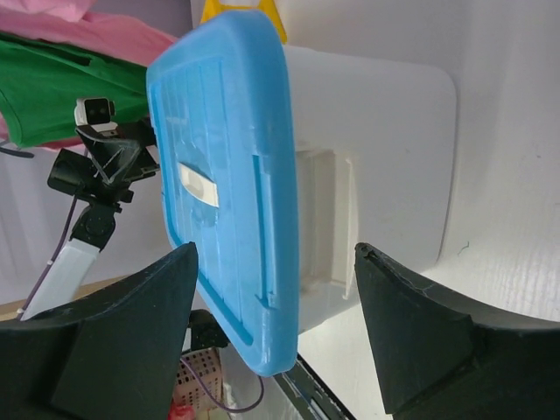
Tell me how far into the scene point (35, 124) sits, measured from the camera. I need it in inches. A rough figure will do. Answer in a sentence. Seen from the camera, point (35, 124) lies at a depth of 27 in.
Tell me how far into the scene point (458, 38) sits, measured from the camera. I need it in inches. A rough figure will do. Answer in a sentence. Seen from the camera, point (458, 38) lies at a depth of 10 in.
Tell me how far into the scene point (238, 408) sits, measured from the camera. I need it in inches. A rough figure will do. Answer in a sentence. Seen from the camera, point (238, 408) lies at a depth of 42 in.
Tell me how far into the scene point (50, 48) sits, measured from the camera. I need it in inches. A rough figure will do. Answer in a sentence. Seen from the camera, point (50, 48) lies at a depth of 22 in.
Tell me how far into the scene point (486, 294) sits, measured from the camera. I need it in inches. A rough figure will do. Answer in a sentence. Seen from the camera, point (486, 294) lies at a depth of 11 in.
